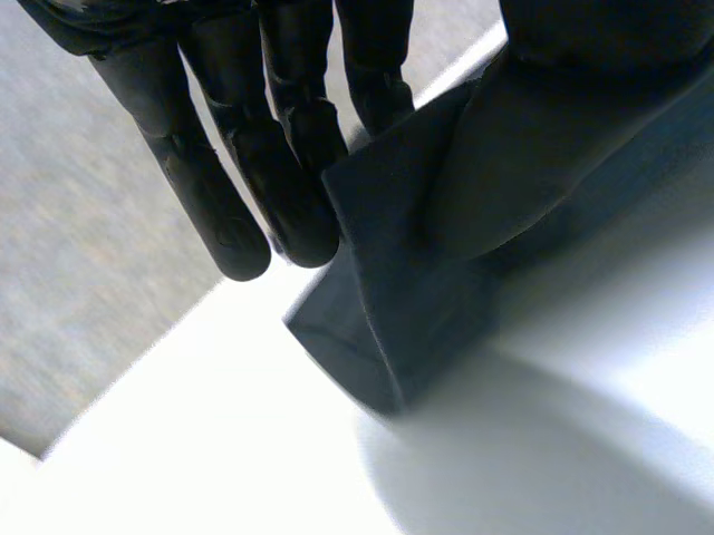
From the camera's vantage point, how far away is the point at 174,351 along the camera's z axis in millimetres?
543

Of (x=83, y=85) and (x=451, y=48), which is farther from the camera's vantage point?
(x=451, y=48)

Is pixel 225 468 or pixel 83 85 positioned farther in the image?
pixel 83 85

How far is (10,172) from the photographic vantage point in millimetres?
539

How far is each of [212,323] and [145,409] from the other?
0.119m

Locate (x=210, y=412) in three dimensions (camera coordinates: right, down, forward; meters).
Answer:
(-0.118, 0.114, 0.349)

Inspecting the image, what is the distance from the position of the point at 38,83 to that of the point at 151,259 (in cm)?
25.2

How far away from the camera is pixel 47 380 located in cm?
59.4

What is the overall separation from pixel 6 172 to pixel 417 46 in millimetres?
620

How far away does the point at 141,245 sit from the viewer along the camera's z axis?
611 millimetres

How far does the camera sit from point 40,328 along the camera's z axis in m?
0.581

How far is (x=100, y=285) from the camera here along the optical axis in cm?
60.1

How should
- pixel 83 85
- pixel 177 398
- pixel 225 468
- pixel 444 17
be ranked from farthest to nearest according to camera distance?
1. pixel 444 17
2. pixel 83 85
3. pixel 177 398
4. pixel 225 468

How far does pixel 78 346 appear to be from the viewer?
602 millimetres

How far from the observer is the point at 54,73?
0.538 m

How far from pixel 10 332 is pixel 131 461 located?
331 millimetres

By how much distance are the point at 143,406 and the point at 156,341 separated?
0.187 meters

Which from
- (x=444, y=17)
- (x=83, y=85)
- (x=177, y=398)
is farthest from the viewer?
(x=444, y=17)

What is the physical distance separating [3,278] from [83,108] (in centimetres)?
24.0

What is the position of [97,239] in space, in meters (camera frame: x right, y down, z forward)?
(-0.353, -0.044, 0.589)

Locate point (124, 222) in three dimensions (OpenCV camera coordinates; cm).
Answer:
(-32.1, -6.7, 59.8)

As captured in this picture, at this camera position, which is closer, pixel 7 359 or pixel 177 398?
pixel 177 398

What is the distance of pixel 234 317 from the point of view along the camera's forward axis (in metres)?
0.487
